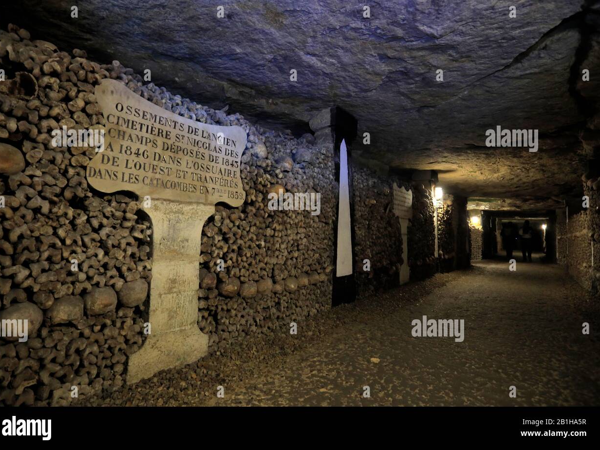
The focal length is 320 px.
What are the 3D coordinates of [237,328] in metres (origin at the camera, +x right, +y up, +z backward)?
(-0.65, -1.07, -3.27)

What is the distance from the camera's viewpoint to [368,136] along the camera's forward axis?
5661 millimetres

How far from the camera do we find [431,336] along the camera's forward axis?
3.84 metres

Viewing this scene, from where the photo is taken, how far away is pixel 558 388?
8.29 feet

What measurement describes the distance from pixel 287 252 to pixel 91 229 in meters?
2.18

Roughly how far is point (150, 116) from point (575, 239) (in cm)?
1122

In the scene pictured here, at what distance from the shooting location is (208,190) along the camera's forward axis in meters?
3.01

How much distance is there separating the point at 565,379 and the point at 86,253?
3.85m

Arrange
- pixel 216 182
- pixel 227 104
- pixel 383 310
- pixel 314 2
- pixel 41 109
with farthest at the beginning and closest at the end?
pixel 383 310 > pixel 227 104 > pixel 216 182 > pixel 314 2 > pixel 41 109

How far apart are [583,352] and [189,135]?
173 inches

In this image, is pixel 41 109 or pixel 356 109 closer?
pixel 41 109

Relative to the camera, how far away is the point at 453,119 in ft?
16.3

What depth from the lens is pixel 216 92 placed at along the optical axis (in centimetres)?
381

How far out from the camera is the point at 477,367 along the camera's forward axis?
2.93 metres

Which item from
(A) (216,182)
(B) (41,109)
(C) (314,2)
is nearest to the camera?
(B) (41,109)

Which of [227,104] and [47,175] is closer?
[47,175]

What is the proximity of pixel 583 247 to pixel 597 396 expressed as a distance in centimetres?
736

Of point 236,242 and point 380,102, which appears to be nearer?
point 236,242

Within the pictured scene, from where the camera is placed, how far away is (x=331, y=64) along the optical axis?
3.47 metres

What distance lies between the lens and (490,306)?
540 centimetres

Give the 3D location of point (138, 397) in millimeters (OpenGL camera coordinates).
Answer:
(-1166, -1238, -2277)

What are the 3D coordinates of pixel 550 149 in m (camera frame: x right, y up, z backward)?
(4.69, 1.42, -6.09)
